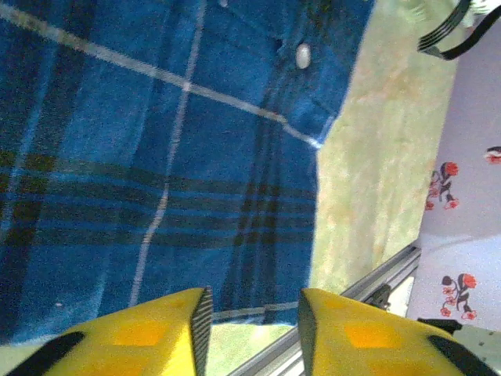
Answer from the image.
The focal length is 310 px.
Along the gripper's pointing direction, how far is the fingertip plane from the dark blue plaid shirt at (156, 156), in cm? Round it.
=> 6 centimeters from the fingertips.
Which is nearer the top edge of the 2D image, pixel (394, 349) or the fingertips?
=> The fingertips are closer to the top edge than pixel (394, 349).
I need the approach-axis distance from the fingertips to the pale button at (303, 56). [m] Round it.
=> That'd be 0.12 meters.
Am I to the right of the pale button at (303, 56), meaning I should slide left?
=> No.
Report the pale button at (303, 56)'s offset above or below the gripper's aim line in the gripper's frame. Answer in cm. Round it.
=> You'd move 5 centimeters up.
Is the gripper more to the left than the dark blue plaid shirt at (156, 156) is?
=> No.
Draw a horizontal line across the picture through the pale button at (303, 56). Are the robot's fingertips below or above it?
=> In the picture, the robot's fingertips are below the pale button at (303, 56).
